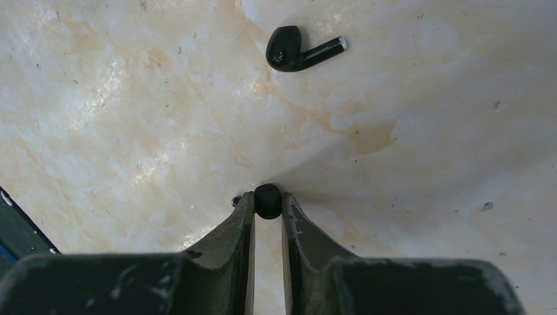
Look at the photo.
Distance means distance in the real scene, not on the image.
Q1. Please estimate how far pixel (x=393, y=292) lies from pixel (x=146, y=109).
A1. About 0.160 metres.

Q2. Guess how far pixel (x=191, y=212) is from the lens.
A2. About 0.179 metres.

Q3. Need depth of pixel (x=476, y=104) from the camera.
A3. About 0.108 metres.

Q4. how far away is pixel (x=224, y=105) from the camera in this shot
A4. About 0.143 metres.

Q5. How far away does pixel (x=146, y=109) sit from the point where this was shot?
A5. About 0.159 metres.

